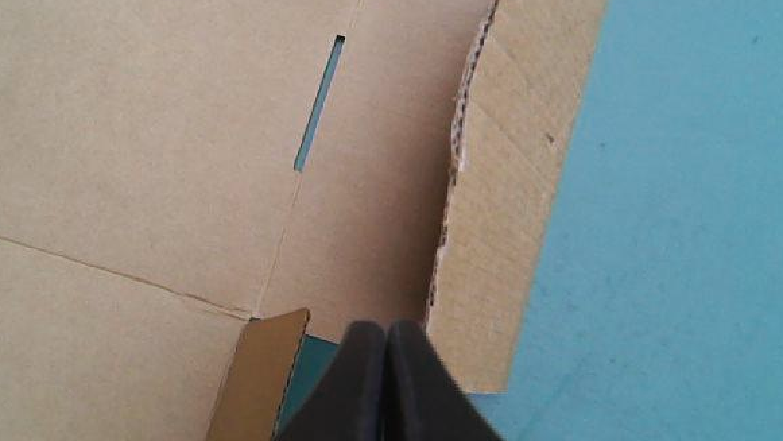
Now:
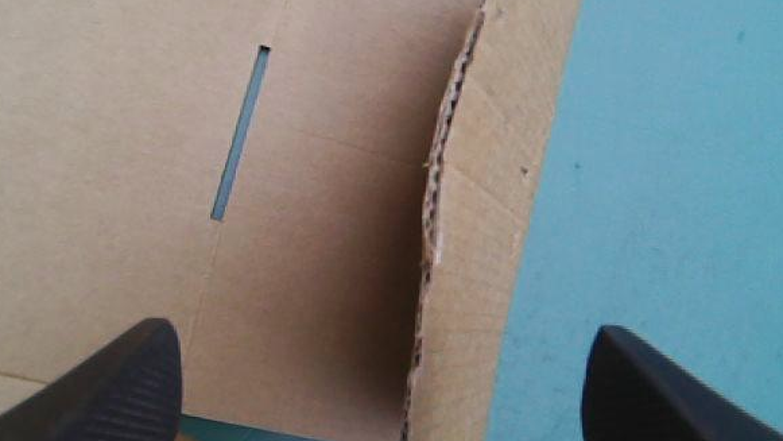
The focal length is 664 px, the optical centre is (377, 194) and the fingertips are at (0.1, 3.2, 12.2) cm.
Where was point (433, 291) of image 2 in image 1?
[458, 194]
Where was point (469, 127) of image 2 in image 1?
[492, 78]
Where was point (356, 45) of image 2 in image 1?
[414, 36]
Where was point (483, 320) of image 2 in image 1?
[506, 246]
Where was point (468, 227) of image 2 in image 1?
[492, 160]
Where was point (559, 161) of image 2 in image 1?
[586, 140]
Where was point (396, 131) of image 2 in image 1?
[446, 107]
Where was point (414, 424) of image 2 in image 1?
[440, 288]
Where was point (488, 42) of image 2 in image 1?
[508, 13]
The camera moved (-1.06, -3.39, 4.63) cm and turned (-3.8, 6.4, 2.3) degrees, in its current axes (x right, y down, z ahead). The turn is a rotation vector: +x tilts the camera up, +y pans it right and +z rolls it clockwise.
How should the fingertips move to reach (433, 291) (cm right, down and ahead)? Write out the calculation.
Match in image 1: (458, 194)
Lens distortion: small
Without the rotation = (458, 194) rotated by (3.8, -6.4, -2.3) degrees = (383, 148)
Disparity in y = 148 - 291 = -143 px
Pixels from centre = 148 - 194 = -46 px
Depth = (focal length * move down - pixels from centre * move ahead) / disparity = (664 * (-3.39) - (-46) * 4.63) / (-143) = (-2250.96 - (-212.98)) / (-143) = -2037.98 / (-143) = 14.3 cm
Right of the camera = (x - centre x) * depth / focal length = (433 - 377) * 14.3 / 664 = 1.2 cm
Down from the camera = (y - centre y) * depth / focal length = (291 - 194) * 14.3 / 664 = 2.1 cm
From the fingertips = (right, down, depth) - fingertips = (1.2, 2.1, 14.3) - (0.1, 3.2, 12.2) = (1.1, -1.1, 2.1) cm
Would the fingertips close on that exact spot? no
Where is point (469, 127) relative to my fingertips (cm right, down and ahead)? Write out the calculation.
Match in image 1: (492, 78)
Lens distortion: small
Without the rotation = (492, 78) rotated by (3.8, -6.4, -2.3) degrees = (412, 31)
Disparity in y = 31 - 127 = -96 px
Pixels from centre = 31 - 194 = -163 px
Depth = (focal length * move down - pixels from centre * move ahead) / disparity = (664 * (-3.39) - (-163) * 4.63) / (-96) = (-2250.96 - (-754.69)) / (-96) = -1496.27 / (-96) = 15.6 cm
Right of the camera = (x - centre x) * depth / focal length = (469 - 377) * 15.6 / 664 = 2.2 cm
Down from the camera = (y - centre y) * depth / focal length = (127 - 194) * 15.6 / 664 = -1.6 cm
From the fingertips = (right, down, depth) - fingertips = (2.2, -1.6, 15.6) - (0.1, 3.2, 12.2) = (2.1, -4.8, 3.4) cm
Would the fingertips close on that exact spot? no
